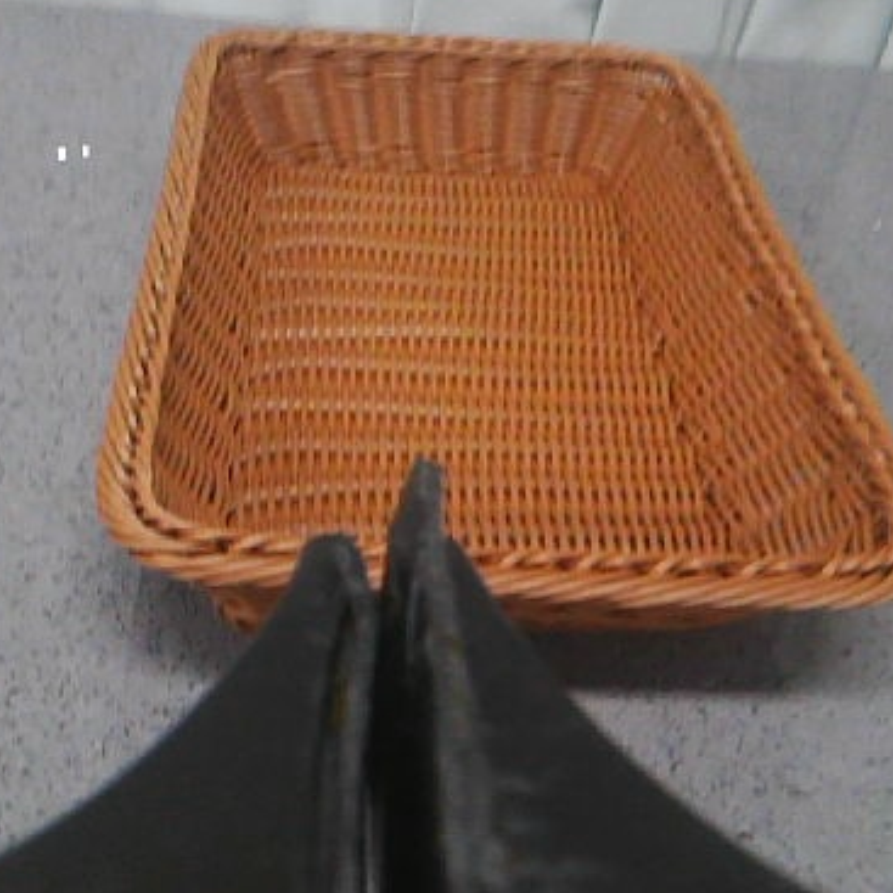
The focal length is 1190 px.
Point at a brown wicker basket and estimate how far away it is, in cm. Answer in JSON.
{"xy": [504, 261], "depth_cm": 53.2}
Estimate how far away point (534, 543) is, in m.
0.403
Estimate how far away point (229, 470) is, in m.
0.418
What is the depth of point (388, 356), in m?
0.474
